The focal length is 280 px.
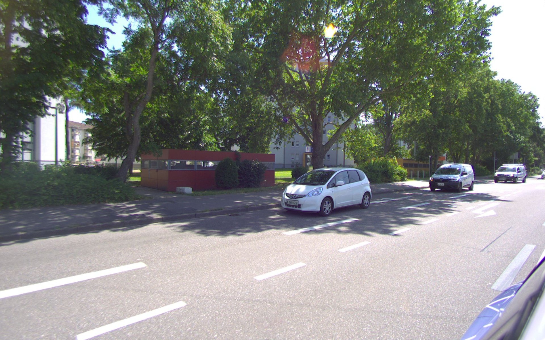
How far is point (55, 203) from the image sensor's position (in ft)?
29.6

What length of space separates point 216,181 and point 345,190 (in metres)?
8.20

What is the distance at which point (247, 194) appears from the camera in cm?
1328

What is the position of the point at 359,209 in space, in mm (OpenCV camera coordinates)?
(3257, 1473, 10153)

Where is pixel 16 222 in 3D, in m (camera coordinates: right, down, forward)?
(-6.01, 1.28, 6.71)

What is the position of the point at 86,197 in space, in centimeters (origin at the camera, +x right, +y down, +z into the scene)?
(-630, 103, 971)

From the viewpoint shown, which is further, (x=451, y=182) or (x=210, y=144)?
(x=210, y=144)

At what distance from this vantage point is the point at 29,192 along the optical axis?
28.9ft

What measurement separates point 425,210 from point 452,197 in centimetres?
579

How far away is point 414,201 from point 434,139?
2437cm

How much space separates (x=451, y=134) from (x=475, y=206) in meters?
32.4

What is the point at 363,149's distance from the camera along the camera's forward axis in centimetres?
3102

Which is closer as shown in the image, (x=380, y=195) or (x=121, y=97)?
(x=121, y=97)

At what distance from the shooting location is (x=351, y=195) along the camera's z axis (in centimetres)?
979

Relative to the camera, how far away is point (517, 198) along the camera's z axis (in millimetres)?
13743

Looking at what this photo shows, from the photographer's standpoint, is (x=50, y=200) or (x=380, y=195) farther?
(x=380, y=195)

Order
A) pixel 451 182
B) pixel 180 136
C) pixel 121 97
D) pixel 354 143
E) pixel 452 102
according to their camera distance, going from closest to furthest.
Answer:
1. pixel 121 97
2. pixel 451 182
3. pixel 180 136
4. pixel 354 143
5. pixel 452 102

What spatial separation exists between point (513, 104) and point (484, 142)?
12.1 meters

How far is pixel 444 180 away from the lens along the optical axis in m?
17.8

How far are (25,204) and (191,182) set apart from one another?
8.02 metres

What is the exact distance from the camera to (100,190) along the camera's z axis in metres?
9.95

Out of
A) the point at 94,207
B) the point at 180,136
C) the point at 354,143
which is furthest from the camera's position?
the point at 354,143

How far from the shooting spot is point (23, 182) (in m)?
8.72
